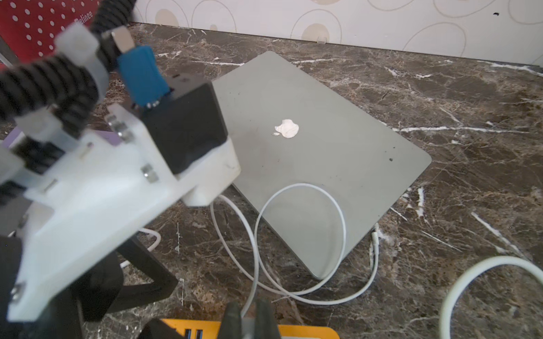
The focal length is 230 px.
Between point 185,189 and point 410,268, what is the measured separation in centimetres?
25.2

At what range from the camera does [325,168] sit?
0.293 metres

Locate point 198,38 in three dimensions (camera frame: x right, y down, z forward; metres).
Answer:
(-0.150, -0.244, 0.466)

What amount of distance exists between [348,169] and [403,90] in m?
0.199

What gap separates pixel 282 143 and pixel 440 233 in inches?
7.90

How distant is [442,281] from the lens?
9.58 inches

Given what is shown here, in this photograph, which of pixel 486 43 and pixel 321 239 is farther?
pixel 486 43

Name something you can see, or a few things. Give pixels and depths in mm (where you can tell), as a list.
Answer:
- strip [322,338]: 182 mm
- white cable [344,220]

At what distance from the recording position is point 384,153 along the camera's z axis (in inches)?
12.26

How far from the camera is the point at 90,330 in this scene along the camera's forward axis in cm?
19.3

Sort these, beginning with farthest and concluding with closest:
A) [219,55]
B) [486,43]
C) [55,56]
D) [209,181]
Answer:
[486,43]
[219,55]
[209,181]
[55,56]

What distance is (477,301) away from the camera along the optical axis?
0.236 metres

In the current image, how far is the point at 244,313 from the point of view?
210 mm

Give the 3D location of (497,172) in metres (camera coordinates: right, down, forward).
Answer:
(0.282, 0.005, 0.322)

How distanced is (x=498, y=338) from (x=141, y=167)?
318 mm

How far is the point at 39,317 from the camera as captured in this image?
0.065m

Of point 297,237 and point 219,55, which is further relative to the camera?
point 219,55

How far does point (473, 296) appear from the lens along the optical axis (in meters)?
0.238
